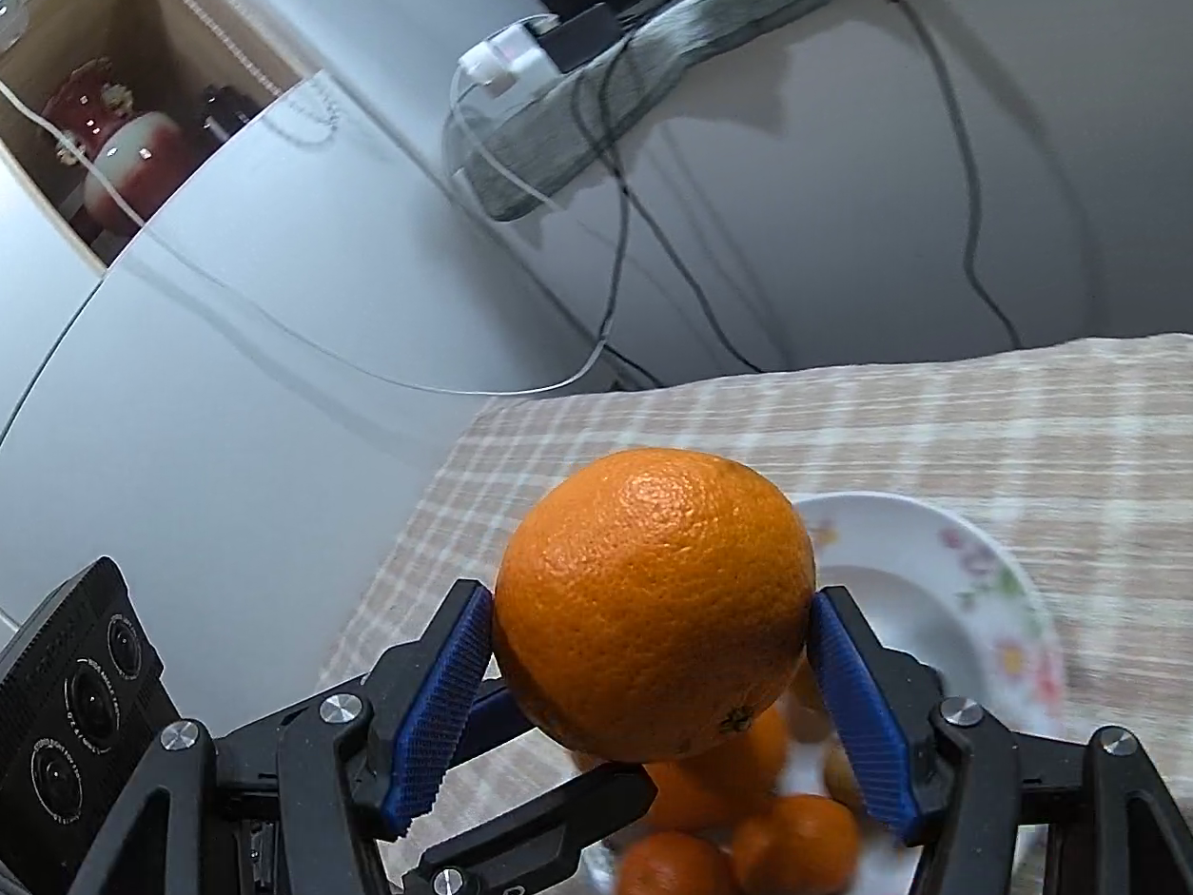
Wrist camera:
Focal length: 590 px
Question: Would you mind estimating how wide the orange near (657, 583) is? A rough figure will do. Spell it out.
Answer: Sixty millimetres.

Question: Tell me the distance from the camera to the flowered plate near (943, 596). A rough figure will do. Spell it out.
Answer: One hundred sixty-eight millimetres.

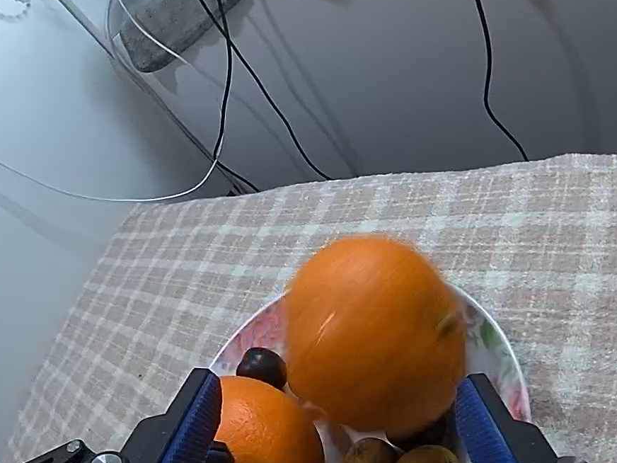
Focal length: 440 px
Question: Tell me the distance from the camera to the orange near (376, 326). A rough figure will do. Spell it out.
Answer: One hundred twenty-eight millimetres.

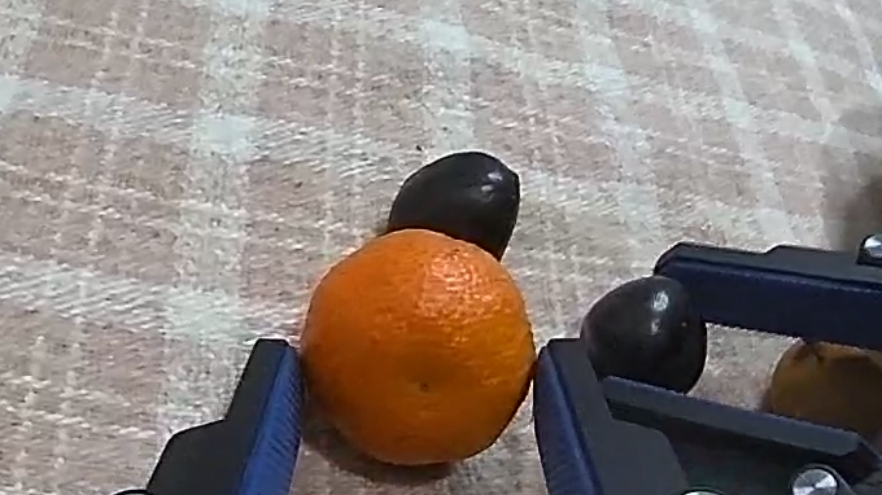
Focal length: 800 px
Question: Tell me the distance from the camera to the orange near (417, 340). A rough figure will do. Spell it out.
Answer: One hundred ten millimetres.

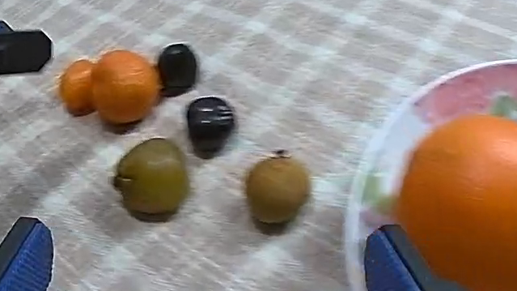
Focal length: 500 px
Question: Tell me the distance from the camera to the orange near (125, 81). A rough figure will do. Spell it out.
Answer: Two hundred forty-six millimetres.

